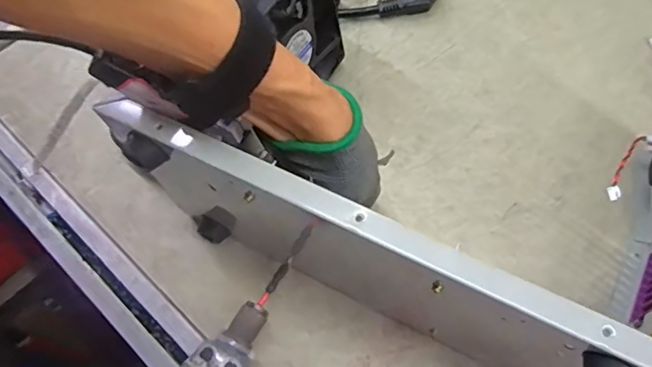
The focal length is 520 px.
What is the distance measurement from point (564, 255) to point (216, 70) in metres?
0.291

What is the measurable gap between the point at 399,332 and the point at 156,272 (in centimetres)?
19.9

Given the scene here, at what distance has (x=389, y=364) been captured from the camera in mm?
374

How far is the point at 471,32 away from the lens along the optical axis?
1.666 feet

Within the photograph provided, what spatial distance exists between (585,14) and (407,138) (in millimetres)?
233

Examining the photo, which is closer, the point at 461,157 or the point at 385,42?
the point at 461,157

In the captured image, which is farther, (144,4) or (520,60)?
(520,60)

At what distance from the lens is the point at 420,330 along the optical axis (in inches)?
14.96

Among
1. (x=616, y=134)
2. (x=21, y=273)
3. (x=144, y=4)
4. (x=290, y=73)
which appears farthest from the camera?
(x=21, y=273)

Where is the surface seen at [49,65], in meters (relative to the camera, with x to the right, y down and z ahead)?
(-0.274, -0.119, 0.578)

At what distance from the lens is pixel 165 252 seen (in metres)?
0.444

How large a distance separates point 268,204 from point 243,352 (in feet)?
0.374

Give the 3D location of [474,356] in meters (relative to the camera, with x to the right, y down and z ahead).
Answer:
(0.110, 0.126, 0.366)

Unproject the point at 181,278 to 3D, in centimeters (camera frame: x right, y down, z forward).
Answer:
(-11.0, 7.5, 43.3)

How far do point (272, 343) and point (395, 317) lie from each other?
0.301ft

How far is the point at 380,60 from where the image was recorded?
512mm

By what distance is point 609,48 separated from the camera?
469mm

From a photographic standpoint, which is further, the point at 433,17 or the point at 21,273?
the point at 21,273

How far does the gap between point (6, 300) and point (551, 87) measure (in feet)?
2.992

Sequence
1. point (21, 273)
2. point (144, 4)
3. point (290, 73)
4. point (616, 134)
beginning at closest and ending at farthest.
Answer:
point (144, 4) → point (290, 73) → point (616, 134) → point (21, 273)

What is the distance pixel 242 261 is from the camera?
43.0 centimetres

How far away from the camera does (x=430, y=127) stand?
46.4 centimetres

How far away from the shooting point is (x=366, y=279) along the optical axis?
0.398 metres
